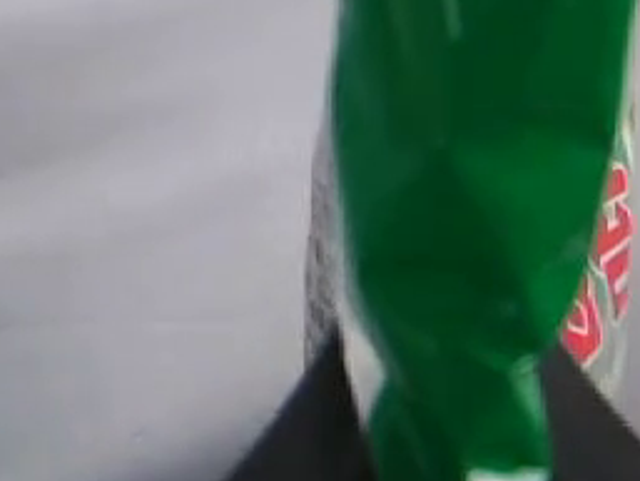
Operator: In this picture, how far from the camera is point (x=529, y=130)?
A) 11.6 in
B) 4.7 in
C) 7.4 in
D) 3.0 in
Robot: D
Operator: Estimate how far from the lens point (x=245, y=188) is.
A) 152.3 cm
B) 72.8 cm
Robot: B
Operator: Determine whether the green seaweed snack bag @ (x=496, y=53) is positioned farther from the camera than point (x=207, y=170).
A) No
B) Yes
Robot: A
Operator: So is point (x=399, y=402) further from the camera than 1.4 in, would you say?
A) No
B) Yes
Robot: B
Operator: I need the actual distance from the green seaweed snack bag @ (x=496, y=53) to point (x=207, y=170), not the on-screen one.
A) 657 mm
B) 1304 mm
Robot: A
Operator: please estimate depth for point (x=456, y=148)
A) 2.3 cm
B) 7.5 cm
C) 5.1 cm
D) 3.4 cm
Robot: B
